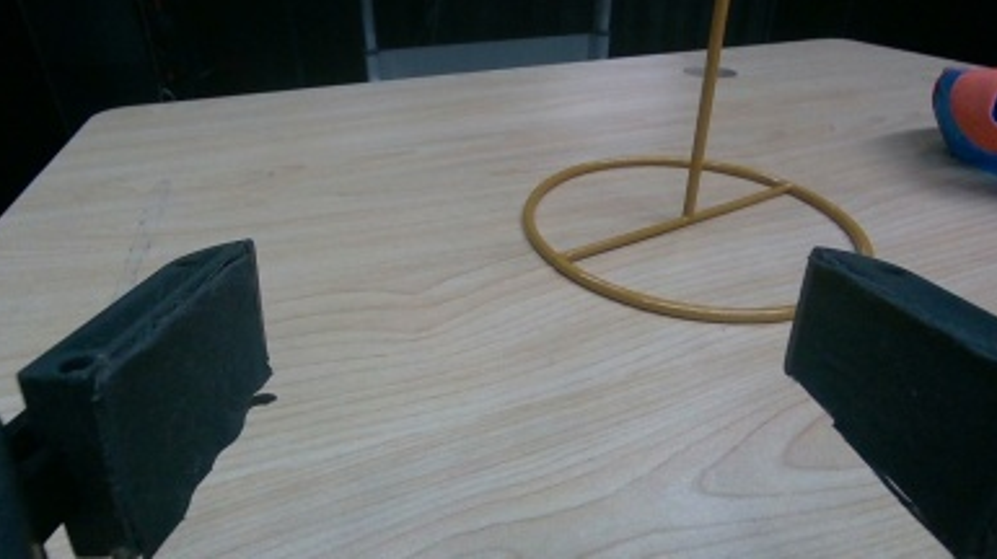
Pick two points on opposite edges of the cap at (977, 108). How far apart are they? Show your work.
Physical size: about 5.6 cm
Edges: (977, 68), (977, 166)
Size in the image = 166 - 68 = 98 px
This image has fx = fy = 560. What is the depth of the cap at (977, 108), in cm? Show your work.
Distance from the camera = focal length * physical size / size in the image = 560 * 5.6 / 98 = 32.0 cm
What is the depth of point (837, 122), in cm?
40.9
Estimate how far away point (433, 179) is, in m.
0.34
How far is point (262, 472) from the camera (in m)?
0.16
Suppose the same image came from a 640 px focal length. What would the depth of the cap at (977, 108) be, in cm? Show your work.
Distance from the camera = focal length * physical size / size in the image = 640 * 5.6 / 98 = 36.6 cm
